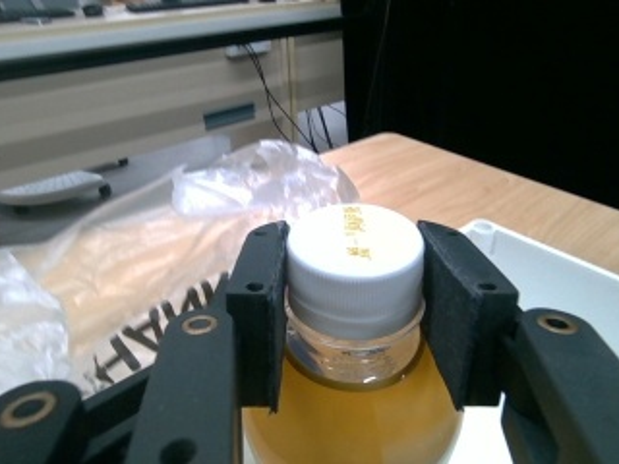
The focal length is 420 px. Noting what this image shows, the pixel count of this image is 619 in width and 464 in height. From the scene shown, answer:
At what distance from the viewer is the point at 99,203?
1812 mm

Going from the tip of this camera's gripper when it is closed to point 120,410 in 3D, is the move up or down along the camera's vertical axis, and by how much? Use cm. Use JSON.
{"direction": "down", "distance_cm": 2.0}

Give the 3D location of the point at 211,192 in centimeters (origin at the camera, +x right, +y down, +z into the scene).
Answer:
(-8.6, -3.5, 36.8)

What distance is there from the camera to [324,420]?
0.079 m

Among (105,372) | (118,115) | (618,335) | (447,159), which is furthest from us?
(118,115)

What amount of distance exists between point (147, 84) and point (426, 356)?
1485 millimetres

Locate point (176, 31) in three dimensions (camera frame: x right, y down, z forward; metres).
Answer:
(-0.418, -0.631, 1.316)

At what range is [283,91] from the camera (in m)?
1.705

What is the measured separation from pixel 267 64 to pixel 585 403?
1699 mm

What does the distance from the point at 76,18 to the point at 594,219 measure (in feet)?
4.935

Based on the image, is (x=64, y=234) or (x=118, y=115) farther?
(x=118, y=115)

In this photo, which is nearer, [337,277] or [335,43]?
[337,277]

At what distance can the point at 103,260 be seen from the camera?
0.360m

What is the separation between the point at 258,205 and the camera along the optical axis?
1.125ft

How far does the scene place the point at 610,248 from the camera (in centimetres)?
44.0

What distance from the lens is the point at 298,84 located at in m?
1.730

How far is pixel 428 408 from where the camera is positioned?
0.262 ft

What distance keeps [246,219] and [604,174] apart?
49.70 inches

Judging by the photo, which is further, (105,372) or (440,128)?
(440,128)

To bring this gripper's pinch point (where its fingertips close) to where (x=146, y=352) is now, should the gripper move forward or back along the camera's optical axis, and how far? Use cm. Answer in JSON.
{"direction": "forward", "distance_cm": 14.4}

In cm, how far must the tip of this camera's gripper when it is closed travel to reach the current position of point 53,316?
19.2

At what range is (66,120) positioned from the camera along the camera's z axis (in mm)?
1270

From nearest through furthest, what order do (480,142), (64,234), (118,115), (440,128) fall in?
1. (64,234)
2. (118,115)
3. (480,142)
4. (440,128)

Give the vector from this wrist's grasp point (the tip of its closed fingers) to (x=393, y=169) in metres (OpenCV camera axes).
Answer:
(0.116, -0.101, 0.513)

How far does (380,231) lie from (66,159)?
1478 millimetres

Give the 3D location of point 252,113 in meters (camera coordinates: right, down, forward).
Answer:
(-0.225, -0.470, 1.658)

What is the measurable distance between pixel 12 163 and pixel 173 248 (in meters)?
1.173
